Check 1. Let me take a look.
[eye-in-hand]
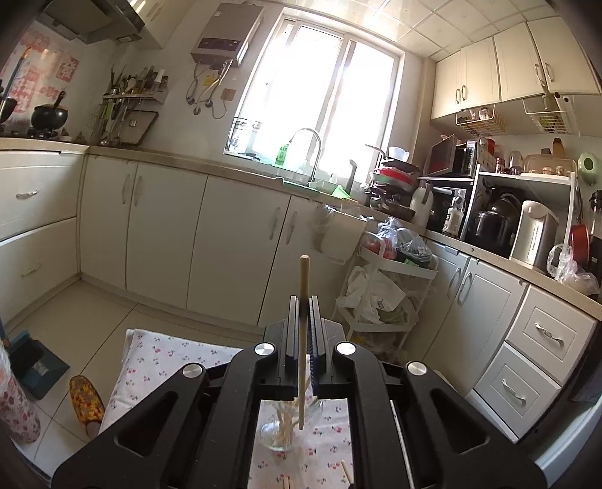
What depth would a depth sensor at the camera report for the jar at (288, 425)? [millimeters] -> 238
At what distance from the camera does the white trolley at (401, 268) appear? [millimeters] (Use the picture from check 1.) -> 853
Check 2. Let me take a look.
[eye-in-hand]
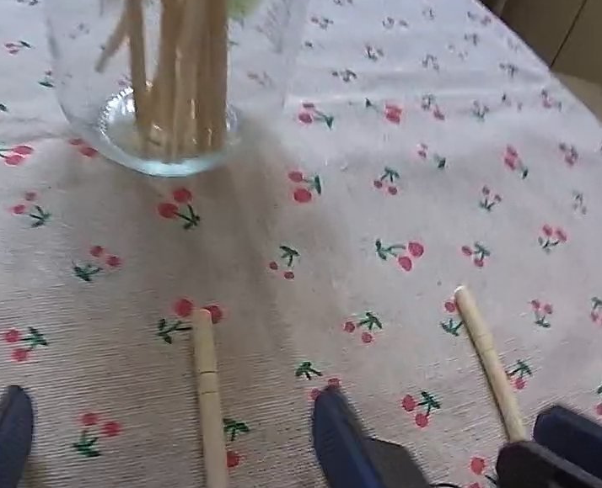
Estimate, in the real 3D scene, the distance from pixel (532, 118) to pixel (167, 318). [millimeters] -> 223
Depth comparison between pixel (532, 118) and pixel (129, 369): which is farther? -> pixel (532, 118)
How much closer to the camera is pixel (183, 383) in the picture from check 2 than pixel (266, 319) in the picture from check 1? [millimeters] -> 988
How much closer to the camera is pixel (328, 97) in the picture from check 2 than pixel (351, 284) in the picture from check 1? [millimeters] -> 729
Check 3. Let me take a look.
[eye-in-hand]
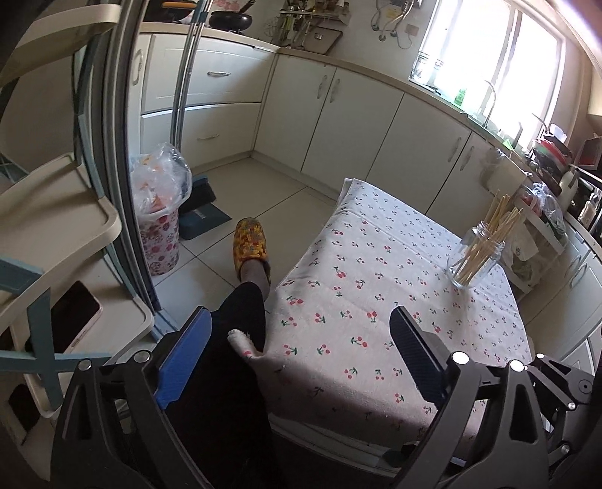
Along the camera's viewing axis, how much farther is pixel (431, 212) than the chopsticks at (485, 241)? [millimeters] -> 782
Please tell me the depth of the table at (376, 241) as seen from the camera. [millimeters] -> 373
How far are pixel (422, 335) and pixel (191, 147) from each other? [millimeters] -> 1183
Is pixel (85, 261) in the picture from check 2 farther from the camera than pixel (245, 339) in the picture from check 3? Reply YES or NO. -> NO
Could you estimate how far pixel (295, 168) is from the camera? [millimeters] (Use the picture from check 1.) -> 1532
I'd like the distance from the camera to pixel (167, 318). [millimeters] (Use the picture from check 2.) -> 145
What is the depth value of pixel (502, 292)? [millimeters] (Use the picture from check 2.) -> 184
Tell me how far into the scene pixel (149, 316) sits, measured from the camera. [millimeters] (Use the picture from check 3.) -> 253
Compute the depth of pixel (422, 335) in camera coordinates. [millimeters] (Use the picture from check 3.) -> 83
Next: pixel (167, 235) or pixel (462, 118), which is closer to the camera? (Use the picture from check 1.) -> pixel (167, 235)
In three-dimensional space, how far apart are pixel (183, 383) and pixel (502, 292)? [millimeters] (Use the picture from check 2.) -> 119
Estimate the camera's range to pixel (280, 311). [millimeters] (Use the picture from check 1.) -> 1116
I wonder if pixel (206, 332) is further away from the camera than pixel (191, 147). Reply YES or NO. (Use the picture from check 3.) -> NO
